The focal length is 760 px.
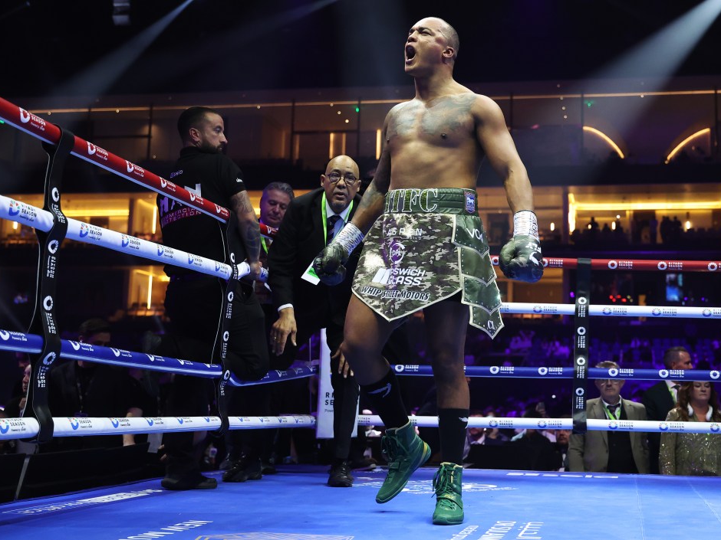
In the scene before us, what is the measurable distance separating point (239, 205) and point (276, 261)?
0.38 metres

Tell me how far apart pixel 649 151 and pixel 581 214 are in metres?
1.92

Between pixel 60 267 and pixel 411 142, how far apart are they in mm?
16517

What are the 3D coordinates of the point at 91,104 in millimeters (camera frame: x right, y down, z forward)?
(-6038, -3721, 17094)

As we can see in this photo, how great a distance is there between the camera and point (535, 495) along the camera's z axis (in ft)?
7.79

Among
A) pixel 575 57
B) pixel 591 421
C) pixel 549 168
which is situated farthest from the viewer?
pixel 549 168

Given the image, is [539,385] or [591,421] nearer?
[591,421]

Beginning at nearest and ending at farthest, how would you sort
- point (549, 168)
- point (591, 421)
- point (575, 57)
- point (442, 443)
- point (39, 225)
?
point (39, 225)
point (442, 443)
point (591, 421)
point (575, 57)
point (549, 168)

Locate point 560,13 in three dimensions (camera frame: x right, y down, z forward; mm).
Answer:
(2707, -3481, 10313)

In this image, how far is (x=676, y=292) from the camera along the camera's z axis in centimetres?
1466

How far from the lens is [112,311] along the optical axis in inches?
683

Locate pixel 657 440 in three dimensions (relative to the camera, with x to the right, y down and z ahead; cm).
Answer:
(152, 88, 390)

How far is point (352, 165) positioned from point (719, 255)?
12.5m

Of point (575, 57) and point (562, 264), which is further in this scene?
point (575, 57)

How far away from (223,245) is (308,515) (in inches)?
42.3

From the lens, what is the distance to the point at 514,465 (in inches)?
160

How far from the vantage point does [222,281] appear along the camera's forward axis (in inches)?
103

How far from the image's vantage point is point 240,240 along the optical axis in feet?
9.14

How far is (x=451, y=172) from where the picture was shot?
2.09 metres

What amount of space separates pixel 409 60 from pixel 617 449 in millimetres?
2764

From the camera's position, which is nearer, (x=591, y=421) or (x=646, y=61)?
(x=591, y=421)

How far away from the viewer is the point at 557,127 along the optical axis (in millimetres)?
15695

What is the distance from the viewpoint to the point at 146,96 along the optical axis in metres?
16.9
